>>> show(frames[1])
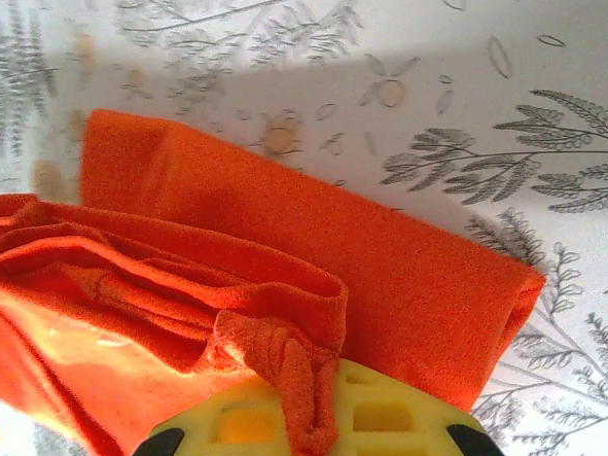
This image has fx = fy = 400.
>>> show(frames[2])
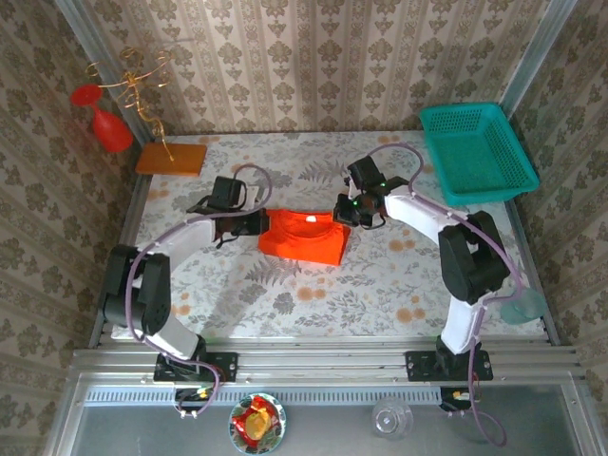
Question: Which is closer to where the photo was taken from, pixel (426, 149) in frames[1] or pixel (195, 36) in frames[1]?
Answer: pixel (426, 149) in frames[1]

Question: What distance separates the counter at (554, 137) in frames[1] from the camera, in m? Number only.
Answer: 0.117

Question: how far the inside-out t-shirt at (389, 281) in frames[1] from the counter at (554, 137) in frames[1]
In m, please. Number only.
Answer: 0.065

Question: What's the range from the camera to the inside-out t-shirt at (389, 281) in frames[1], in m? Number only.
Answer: 0.128

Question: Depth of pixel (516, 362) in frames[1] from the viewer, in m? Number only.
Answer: 0.136

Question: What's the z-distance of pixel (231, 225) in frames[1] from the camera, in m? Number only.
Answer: 0.153

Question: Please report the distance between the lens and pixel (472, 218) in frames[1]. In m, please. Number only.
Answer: 0.134

